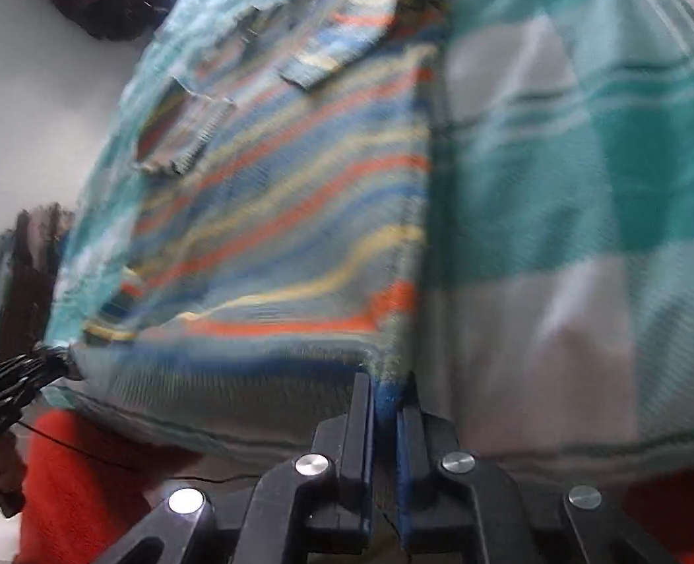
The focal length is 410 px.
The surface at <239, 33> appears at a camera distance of 47 centimeters.
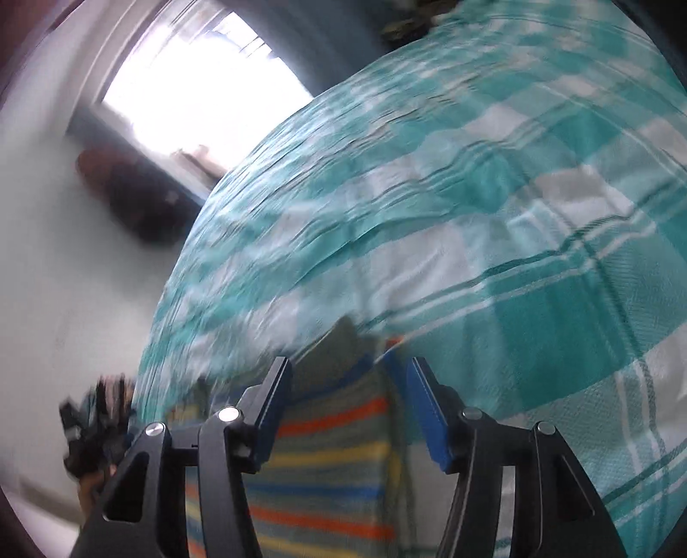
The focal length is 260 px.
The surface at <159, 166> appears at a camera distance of 184 centimeters.
